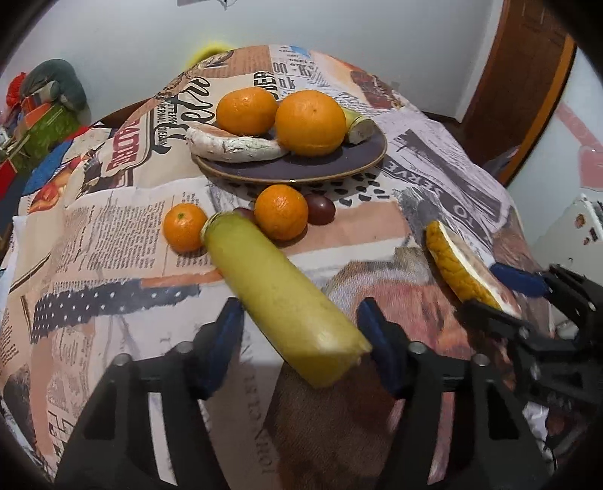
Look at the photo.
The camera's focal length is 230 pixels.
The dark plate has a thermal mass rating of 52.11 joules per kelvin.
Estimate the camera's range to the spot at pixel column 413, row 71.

1.237 meters

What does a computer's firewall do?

It monitors network traffic and blocks connections that its rules don't allow.

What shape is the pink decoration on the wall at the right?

A heart

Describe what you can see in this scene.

A surface covered in newspaper-print fabric holds a dark plate with oranges and other pieces of food. In front of it are smaller orange fruits, dark red fruits and a long yellow-green stalk near a black gripper. Another black gripper at the right is by a yellow, bumpy piece of food, and there is a brown door in the background.

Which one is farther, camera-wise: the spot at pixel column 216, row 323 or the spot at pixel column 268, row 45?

the spot at pixel column 268, row 45

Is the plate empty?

No, it isn't.

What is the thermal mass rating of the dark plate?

The dark plate's thermal mass rating is 52.11 joules per kelvin.

